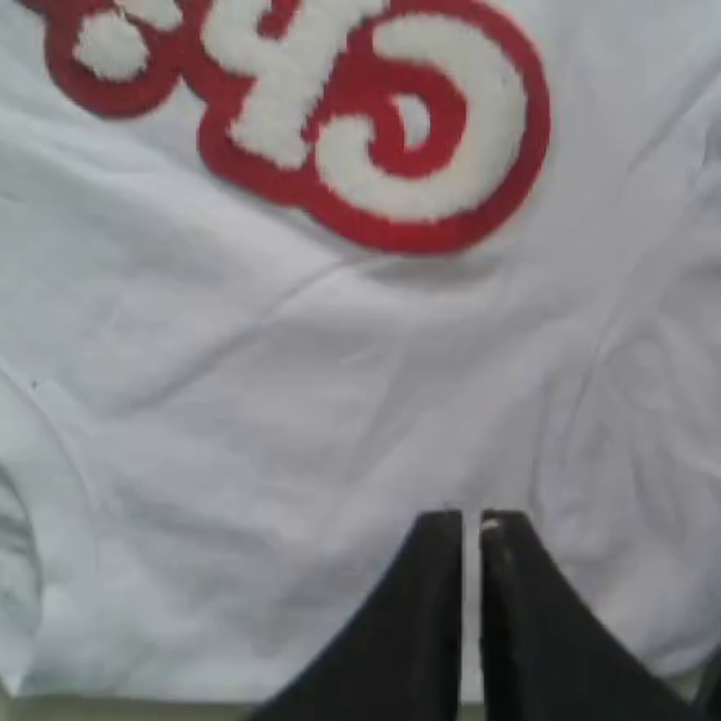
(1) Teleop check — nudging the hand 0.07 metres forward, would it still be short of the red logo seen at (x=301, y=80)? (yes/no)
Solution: Yes
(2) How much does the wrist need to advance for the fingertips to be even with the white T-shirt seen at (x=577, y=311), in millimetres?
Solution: About 154 millimetres, forward only.
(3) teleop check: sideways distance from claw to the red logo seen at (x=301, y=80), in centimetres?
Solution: Best guess: 5.3 centimetres left.
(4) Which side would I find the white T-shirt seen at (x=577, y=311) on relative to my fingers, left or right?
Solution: Right for the white T-shirt seen at (x=577, y=311).
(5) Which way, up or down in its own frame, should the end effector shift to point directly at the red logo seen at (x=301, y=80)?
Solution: The gripper should go up.
